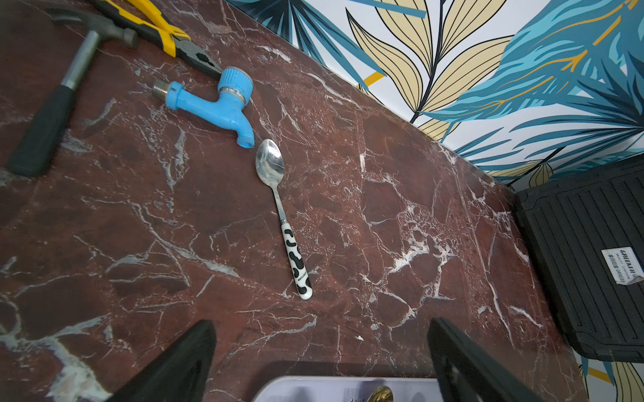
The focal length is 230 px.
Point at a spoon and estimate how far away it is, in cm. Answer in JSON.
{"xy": [269, 161], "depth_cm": 27.3}
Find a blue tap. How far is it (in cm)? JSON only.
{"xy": [222, 112], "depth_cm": 25.8}
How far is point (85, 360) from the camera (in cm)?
16.1
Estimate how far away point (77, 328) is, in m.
0.165
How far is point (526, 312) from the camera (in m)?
0.485
